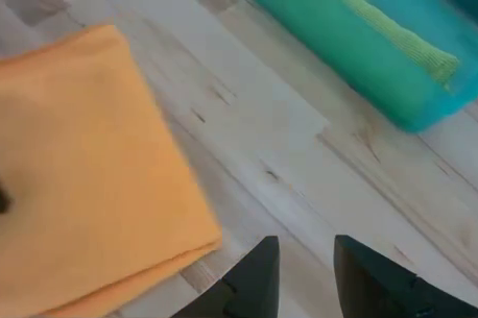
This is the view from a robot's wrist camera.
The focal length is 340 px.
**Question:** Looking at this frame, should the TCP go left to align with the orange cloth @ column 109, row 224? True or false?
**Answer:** true

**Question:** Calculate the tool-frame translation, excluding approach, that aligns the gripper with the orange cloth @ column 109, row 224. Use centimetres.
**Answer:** Shift 12.8 centimetres to the left and 5.3 centimetres down.

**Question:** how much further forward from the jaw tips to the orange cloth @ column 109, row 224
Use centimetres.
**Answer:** That'd be 12.1 centimetres.

